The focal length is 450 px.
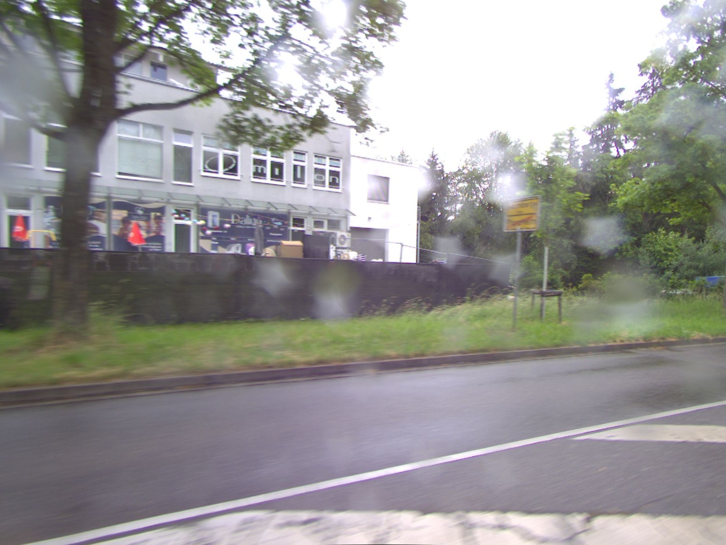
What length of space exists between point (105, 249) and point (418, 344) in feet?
26.5

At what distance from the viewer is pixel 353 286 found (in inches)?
567

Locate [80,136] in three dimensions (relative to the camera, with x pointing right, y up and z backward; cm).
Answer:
(-416, 193, -682)

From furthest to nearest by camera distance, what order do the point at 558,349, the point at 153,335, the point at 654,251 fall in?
the point at 654,251 → the point at 558,349 → the point at 153,335

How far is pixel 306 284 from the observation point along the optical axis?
13587 millimetres

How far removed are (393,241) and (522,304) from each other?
20.5m

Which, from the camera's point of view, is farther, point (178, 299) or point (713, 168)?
point (713, 168)

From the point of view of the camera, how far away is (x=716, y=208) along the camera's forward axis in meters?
15.7

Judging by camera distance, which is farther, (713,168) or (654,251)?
(654,251)

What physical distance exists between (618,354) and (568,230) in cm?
5114

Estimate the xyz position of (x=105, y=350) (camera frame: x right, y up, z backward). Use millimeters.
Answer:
(-3509, -1026, -6279)

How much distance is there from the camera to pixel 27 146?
18945mm

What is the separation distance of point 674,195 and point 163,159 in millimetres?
21453

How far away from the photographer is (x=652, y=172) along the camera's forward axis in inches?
555

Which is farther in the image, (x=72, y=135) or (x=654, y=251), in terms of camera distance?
(x=654, y=251)

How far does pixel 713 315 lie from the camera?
13585 millimetres

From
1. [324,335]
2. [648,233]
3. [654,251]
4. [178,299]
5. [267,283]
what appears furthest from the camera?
[648,233]

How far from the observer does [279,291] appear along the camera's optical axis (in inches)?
520

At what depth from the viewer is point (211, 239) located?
74.9ft

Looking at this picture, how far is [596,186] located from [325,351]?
187 feet

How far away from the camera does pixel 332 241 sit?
2597 cm

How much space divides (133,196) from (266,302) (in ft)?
38.3

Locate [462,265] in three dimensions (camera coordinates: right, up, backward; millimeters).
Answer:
(3681, 255, -16418)
